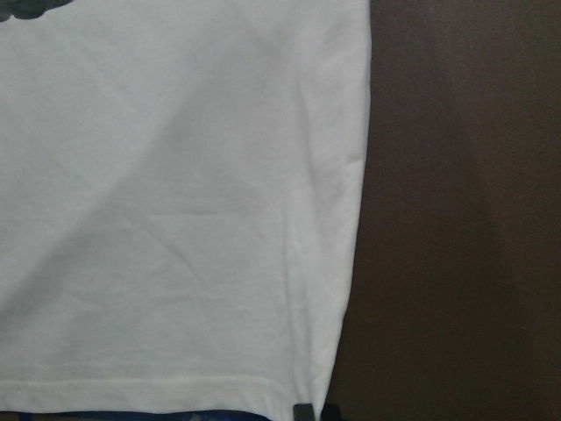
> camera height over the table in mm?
219 millimetres
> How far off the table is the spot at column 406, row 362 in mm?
0 millimetres
